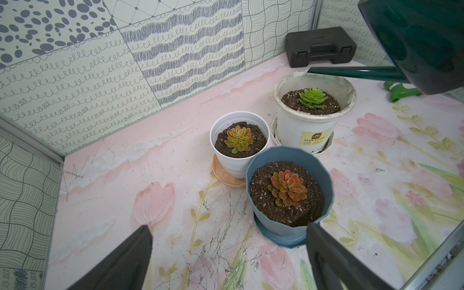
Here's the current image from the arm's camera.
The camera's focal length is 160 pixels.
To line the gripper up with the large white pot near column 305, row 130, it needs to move 6.6 in to the right.
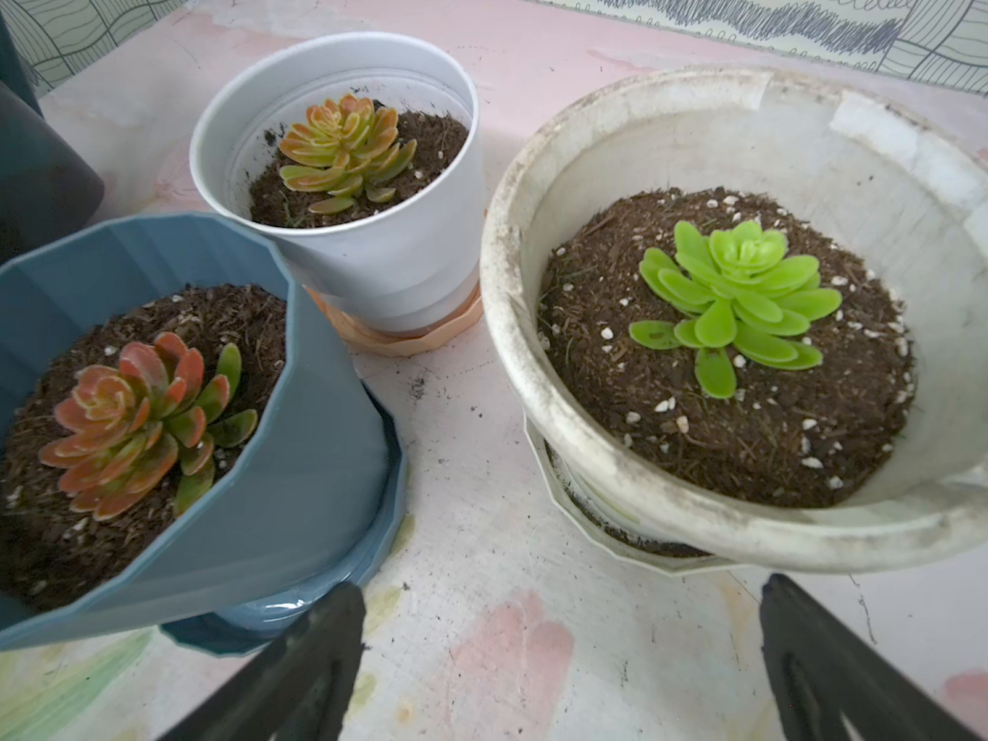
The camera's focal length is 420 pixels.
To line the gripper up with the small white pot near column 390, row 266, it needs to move 3.1 in to the left.
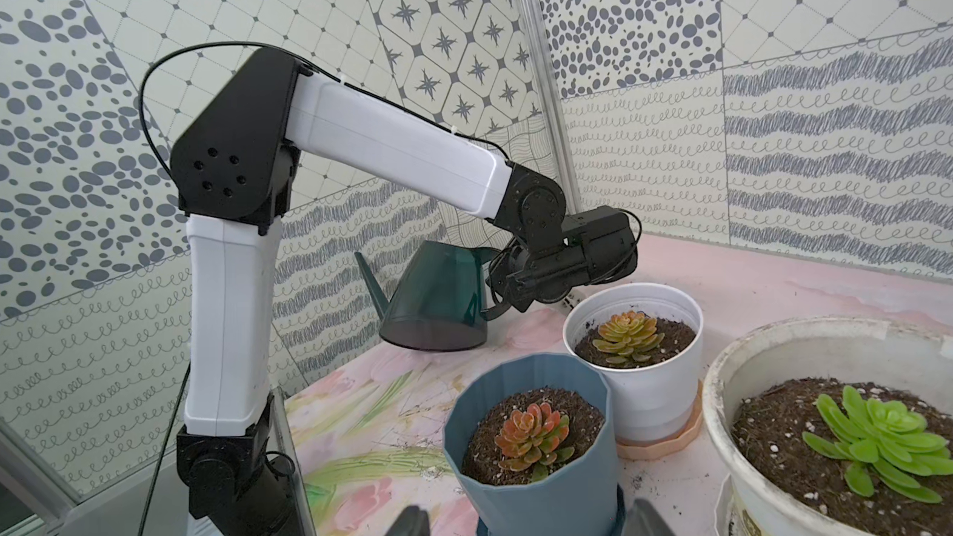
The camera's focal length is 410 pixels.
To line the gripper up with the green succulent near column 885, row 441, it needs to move 7.7 in to the right.
